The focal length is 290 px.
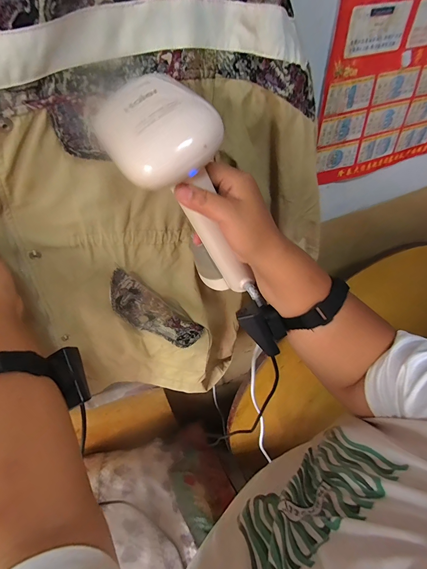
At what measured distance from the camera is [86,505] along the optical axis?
245 millimetres

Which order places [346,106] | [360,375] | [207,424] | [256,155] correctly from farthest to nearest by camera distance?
[207,424]
[346,106]
[256,155]
[360,375]

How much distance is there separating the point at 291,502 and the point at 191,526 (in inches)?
16.73

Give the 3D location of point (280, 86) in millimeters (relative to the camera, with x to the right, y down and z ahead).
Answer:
(74, -217, 312)

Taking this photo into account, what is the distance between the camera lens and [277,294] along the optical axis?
32.3 cm

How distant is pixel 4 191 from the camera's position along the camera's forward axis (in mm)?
318

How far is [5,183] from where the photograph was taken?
31.2cm

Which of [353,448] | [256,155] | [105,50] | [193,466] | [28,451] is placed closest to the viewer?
[28,451]

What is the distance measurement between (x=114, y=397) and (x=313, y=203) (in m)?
0.57

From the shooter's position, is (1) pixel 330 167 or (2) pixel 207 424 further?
(2) pixel 207 424

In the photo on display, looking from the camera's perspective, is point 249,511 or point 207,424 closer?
point 249,511

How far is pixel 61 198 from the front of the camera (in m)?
0.35

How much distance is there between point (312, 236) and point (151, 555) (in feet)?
2.15

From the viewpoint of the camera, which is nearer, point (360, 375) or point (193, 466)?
point (360, 375)

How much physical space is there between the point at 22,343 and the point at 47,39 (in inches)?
11.26

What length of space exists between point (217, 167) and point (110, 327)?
33.1 cm

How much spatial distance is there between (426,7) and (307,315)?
0.49m

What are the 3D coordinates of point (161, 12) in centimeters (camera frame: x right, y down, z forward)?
(-4.8, -25.4, 26.6)

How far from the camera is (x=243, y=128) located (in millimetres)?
343

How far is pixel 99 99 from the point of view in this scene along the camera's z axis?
298 millimetres

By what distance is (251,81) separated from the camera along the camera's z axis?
320 millimetres

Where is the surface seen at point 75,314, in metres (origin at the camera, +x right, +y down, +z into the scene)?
(-0.216, 0.046, 0.448)

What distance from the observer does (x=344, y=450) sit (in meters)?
0.31
